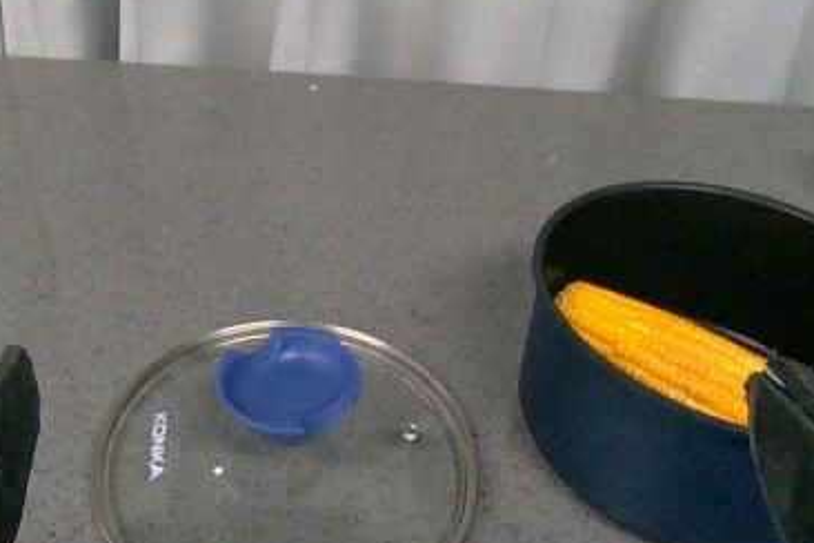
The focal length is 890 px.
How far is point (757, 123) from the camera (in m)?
0.69
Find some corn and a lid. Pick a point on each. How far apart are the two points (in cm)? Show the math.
Corn: pixel (683, 361), depth ≈ 36.9 cm
Lid: pixel (288, 484), depth ≈ 38.3 cm
Difference across the image ≈ 17.4 cm
Depth difference = 38.3 − 36.9 = 1.4 cm
Straight-line distance = √(difference across the image² + depth difference²) = √(17.4² + 1.4²) = 17.5 cm
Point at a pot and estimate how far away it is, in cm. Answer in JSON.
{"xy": [757, 268], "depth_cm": 44.2}
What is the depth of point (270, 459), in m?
0.39
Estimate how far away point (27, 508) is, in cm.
37.1
